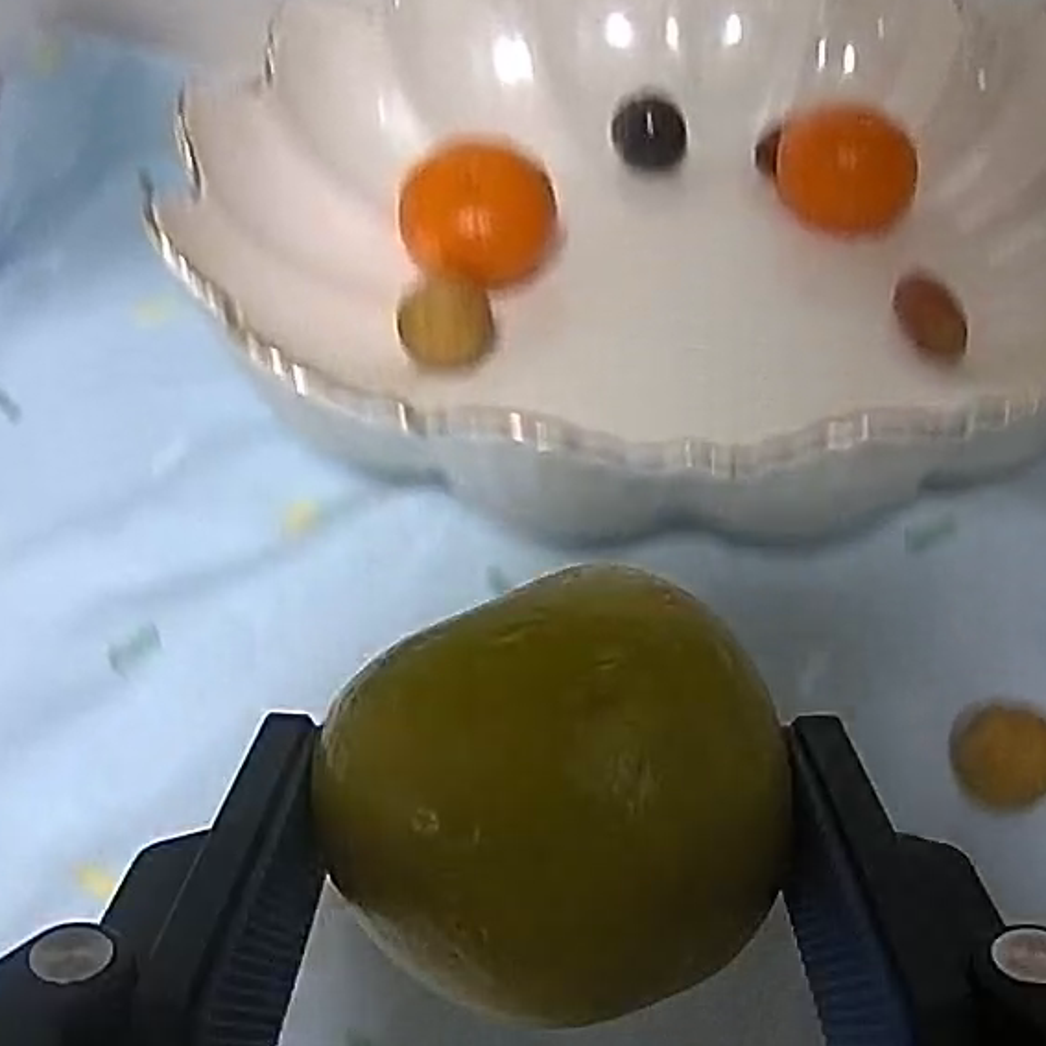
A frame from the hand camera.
(1) Should a person facing the camera turn left to look at the scalloped bowl @ (701, 358)?
Solution: yes
(2) If the scalloped bowl @ (701, 358) were slid straight up to the top edge of the photo, would it still be in the left half?
Solution: no
